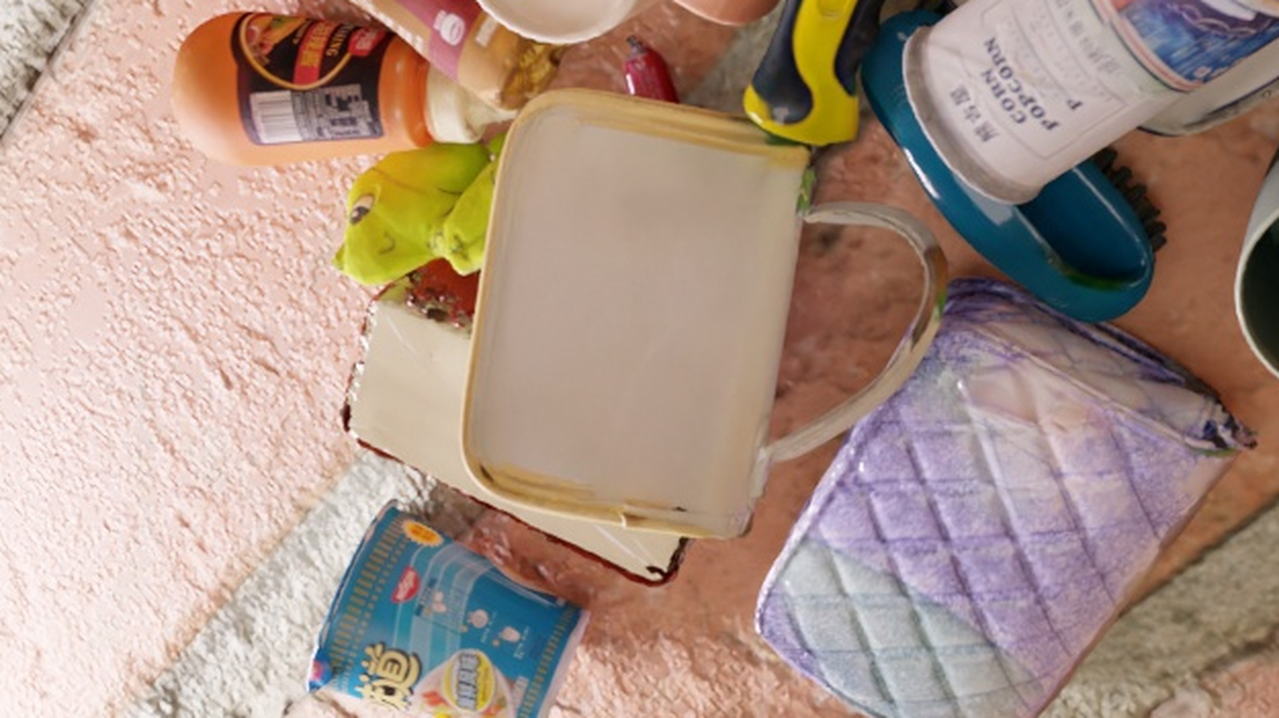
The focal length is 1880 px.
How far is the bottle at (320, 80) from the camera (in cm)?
79.4
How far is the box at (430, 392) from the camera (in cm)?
81.9
